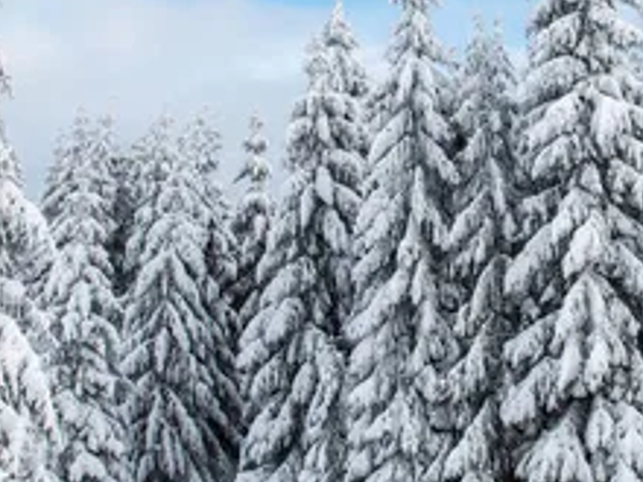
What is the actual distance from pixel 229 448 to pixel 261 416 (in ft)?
27.6

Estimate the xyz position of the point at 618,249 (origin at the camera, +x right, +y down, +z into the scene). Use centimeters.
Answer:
(624, 23, 2143)

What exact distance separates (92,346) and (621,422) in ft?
63.5

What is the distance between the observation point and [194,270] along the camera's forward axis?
35.4m

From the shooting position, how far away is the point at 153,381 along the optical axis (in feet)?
115

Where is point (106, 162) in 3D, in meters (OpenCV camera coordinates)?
(-7.61, -2.94, 39.86)

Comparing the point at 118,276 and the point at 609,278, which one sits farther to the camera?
the point at 118,276

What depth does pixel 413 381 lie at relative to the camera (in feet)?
81.9

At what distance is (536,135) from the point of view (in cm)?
2175

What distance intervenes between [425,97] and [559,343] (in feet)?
24.9

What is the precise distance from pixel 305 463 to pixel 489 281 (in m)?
7.43

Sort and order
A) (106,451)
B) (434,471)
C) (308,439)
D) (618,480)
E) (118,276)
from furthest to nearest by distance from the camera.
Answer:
(118,276), (106,451), (308,439), (434,471), (618,480)

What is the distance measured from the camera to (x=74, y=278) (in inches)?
1383

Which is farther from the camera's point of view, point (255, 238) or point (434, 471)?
point (255, 238)

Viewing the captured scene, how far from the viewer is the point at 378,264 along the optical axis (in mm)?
25930

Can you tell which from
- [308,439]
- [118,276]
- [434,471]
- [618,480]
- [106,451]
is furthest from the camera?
[118,276]

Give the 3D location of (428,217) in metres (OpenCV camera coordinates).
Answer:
(2.59, -0.56, 25.31)

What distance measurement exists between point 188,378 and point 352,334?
1060 cm

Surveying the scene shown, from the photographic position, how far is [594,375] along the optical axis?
2032 centimetres

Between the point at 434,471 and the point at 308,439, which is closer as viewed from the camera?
the point at 434,471

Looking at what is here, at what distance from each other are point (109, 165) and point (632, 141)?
25.2 m

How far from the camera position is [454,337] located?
998 inches

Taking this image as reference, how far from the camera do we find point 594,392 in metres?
21.0
